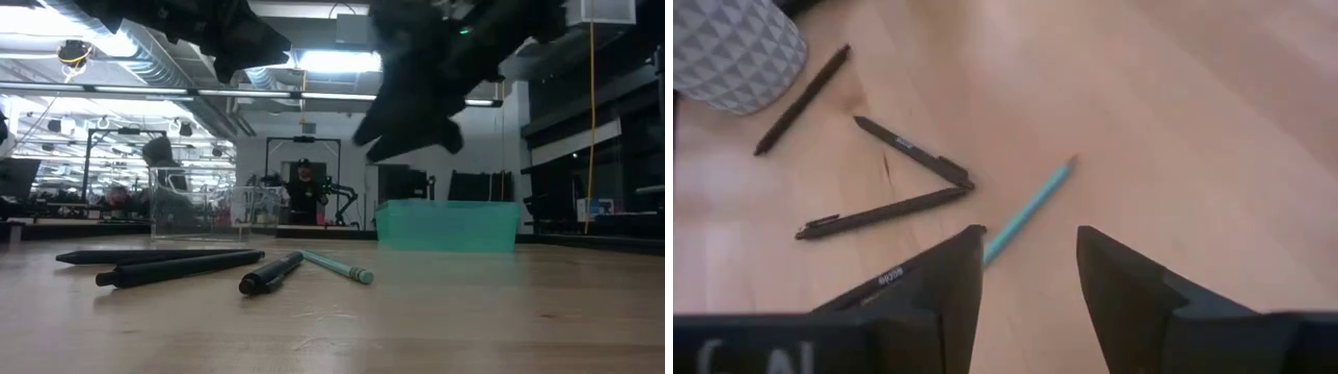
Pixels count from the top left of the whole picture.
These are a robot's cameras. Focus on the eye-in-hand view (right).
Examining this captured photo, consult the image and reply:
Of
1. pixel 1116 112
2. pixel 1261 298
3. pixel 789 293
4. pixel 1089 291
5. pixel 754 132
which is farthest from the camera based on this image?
pixel 754 132

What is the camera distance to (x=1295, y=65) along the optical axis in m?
0.20

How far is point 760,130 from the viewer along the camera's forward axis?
33.7 cm

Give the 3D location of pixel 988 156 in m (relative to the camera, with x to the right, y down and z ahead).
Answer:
(-0.012, -0.021, 0.244)

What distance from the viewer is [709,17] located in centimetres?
28.5

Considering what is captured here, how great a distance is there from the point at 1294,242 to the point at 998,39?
247 millimetres

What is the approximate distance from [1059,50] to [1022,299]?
18.8 centimetres

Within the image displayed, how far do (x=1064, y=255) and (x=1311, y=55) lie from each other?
0.642ft

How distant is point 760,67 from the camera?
1.084 feet

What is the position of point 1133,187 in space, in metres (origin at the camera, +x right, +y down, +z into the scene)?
(0.078, 0.000, 0.205)

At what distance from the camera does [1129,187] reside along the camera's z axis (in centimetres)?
20.6

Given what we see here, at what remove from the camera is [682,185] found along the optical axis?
33.9cm

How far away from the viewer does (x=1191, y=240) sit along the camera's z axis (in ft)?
0.60

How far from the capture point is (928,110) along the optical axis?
0.28 m

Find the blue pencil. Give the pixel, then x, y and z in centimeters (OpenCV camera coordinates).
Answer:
[1028,209], at (1.5, 1.5, 21.9)

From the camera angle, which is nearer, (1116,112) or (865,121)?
(1116,112)

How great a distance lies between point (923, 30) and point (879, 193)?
168 mm

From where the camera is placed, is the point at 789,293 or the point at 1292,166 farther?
the point at 789,293
